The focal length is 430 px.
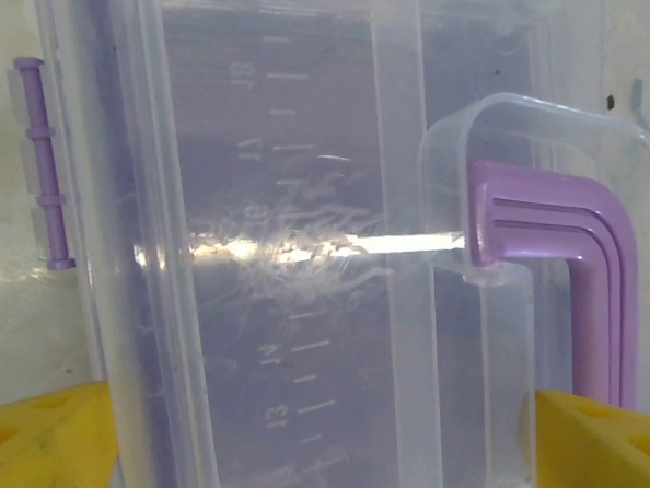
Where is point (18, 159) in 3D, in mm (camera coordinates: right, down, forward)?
(-111, -31, 153)

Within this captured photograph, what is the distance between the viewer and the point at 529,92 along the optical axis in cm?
25.0

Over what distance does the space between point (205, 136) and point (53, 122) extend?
55mm

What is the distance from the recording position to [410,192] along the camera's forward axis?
8.60 inches

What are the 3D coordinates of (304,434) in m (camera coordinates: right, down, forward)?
(-0.010, 0.090, 0.202)

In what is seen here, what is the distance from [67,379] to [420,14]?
230mm

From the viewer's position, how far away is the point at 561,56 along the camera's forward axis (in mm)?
258

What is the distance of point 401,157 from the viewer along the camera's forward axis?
215mm

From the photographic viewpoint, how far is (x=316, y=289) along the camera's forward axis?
7.88 inches

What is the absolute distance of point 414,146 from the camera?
0.219m

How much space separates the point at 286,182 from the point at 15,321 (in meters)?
0.118

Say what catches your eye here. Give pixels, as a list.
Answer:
- purple handle [589,247]
- clear lid [293,258]

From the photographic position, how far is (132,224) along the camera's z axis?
168 millimetres

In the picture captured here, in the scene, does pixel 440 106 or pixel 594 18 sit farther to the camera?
pixel 594 18

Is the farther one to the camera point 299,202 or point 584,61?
point 584,61

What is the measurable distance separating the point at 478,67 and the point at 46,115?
206mm

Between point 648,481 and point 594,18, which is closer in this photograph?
point 648,481

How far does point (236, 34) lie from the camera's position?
181 mm
